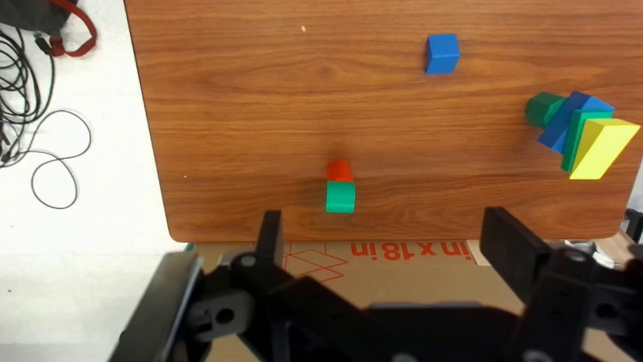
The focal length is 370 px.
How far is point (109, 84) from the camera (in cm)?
114.2
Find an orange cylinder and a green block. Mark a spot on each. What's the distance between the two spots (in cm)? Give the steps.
Orange cylinder: pixel (338, 170), depth ≈ 42.7 cm
Green block: pixel (340, 190), depth ≈ 38.3 cm
Difference in the image plane ≈ 2.2 cm
Depth difference = 42.7 - 38.3 = 4.4 cm
Straight-line distance = √(difference in the image plane² + depth difference²) = √(2.2² + 4.4²) = 4.9 cm
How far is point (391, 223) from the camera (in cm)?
48.1
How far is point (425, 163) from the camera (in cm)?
45.1
